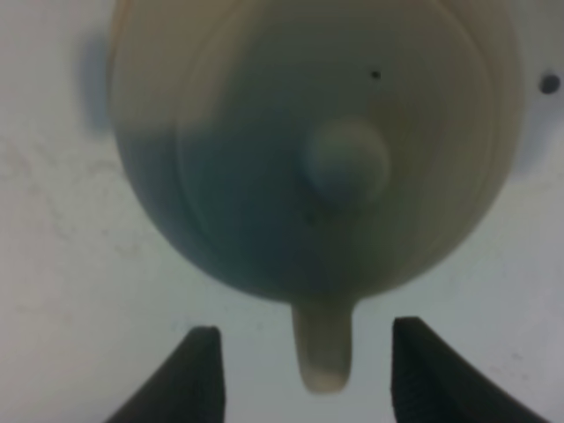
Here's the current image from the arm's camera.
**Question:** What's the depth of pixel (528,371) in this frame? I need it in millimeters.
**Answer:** 207 millimeters

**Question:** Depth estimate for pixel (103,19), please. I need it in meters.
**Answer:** 0.161 meters

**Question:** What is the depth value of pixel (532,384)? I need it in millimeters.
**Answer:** 209 millimeters

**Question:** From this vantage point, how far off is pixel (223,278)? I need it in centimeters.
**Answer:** 19.1 centimeters

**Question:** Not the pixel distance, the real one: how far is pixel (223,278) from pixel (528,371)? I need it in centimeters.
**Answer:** 12.3 centimeters

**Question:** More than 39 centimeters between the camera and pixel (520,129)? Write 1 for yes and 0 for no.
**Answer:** 0

